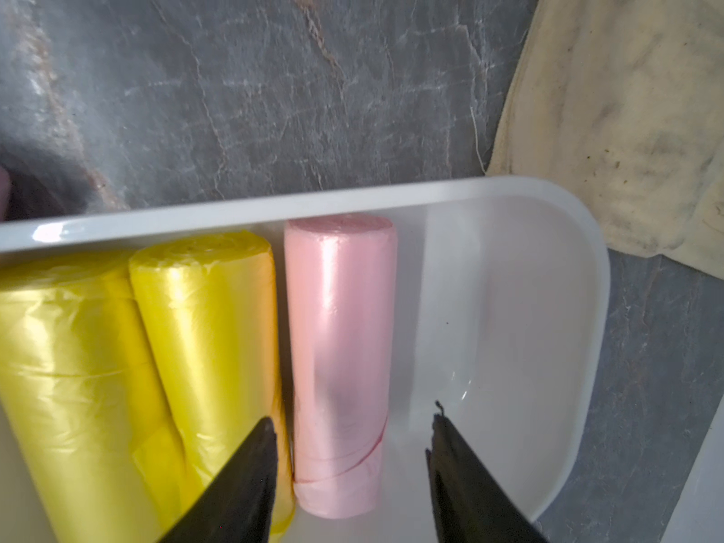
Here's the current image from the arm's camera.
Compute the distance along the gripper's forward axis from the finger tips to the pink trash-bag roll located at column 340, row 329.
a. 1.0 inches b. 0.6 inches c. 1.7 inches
a
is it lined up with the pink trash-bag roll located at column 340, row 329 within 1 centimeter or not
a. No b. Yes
a
